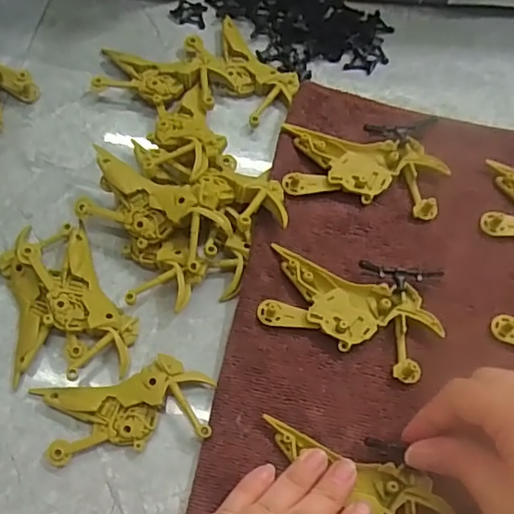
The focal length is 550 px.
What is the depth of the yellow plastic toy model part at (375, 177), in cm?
36.1
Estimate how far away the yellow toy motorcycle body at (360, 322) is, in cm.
32.7
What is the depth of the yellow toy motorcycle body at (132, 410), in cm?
31.6
